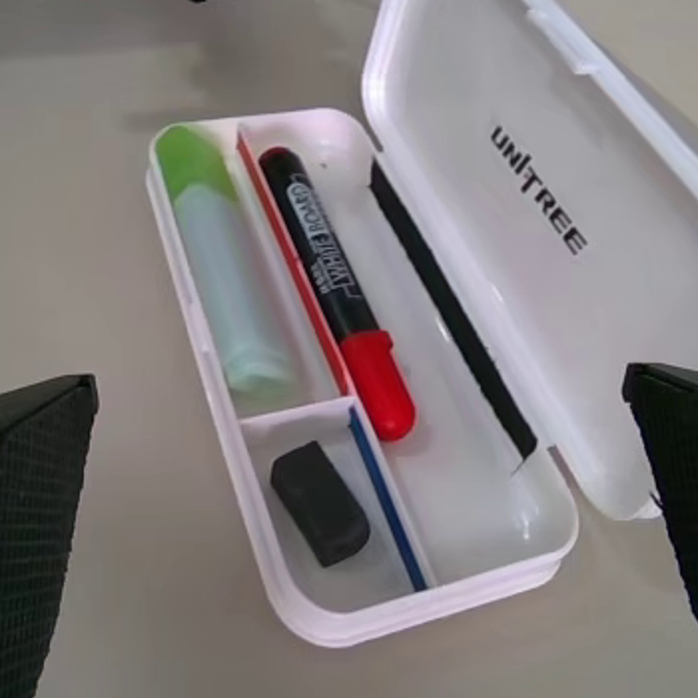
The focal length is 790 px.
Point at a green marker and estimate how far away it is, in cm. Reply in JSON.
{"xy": [250, 348], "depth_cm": 26.3}
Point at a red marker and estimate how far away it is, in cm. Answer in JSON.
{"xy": [365, 344], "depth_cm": 25.8}
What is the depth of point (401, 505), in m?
0.229
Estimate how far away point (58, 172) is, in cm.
31.8
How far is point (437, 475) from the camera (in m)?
0.246
